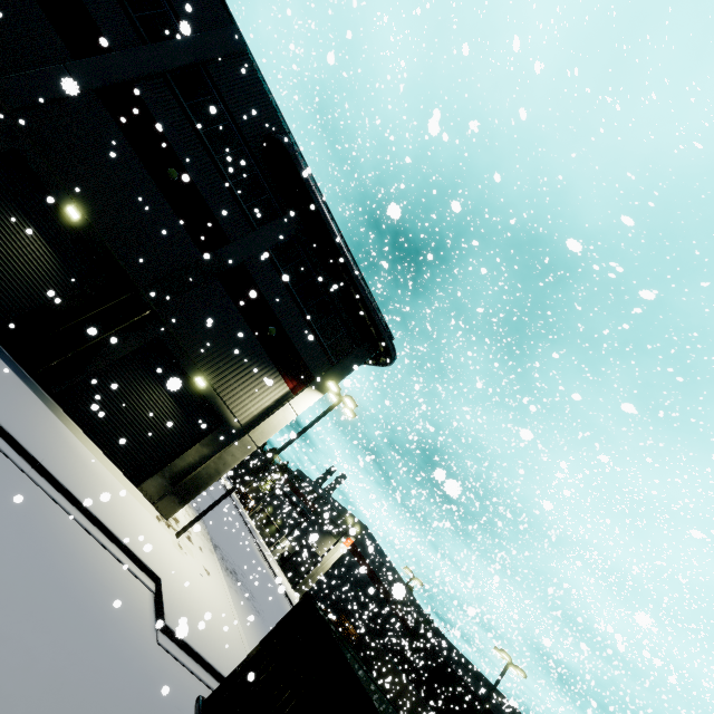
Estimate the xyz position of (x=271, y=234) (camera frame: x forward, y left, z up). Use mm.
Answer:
(17625, 4213, 6031)

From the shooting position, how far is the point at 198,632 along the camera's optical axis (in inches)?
426

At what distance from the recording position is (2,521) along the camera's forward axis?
7121 mm

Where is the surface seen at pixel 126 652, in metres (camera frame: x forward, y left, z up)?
(7.71, 4.98, -6.37)

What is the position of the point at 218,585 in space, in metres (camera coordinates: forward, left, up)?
(16.11, 6.27, -10.29)

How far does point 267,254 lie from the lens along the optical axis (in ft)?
28.0

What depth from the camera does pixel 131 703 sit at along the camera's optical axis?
22.2 ft

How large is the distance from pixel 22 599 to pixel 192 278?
12.5m

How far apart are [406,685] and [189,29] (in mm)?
47824

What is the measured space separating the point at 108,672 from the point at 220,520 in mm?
26940

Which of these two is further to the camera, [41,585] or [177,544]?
[177,544]

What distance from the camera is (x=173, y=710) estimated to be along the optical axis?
777 cm

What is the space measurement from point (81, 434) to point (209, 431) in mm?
4887

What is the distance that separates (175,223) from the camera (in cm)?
1562

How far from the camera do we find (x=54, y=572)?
7418 mm

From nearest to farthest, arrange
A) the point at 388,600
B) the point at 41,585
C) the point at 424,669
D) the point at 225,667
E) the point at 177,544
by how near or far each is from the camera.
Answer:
the point at 41,585 → the point at 225,667 → the point at 177,544 → the point at 424,669 → the point at 388,600

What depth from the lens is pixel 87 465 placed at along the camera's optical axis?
12211 mm

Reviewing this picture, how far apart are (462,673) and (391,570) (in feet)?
51.4

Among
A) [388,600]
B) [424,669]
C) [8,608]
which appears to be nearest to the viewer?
[8,608]

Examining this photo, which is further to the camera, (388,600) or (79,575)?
(388,600)

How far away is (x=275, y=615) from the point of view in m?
24.1

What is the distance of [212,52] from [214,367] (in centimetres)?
1398

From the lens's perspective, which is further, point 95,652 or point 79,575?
point 79,575
